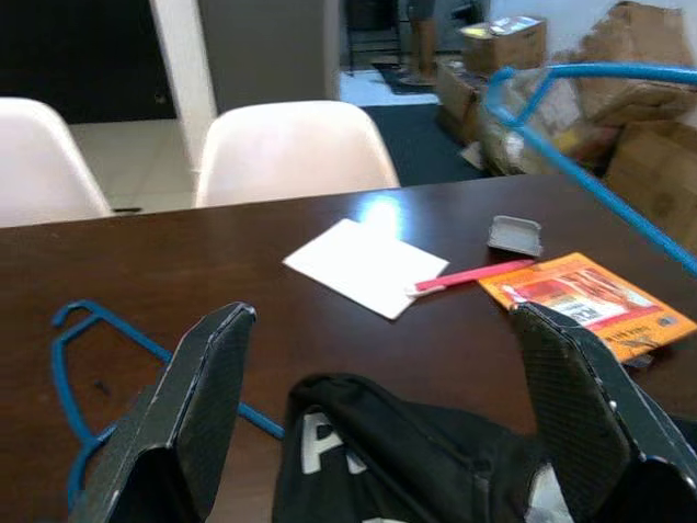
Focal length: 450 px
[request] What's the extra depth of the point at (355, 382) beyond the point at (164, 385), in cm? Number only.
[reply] 20.0
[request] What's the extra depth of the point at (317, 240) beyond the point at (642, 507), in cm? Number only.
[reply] 46.2
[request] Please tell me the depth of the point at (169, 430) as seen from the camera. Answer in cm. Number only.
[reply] 6.7
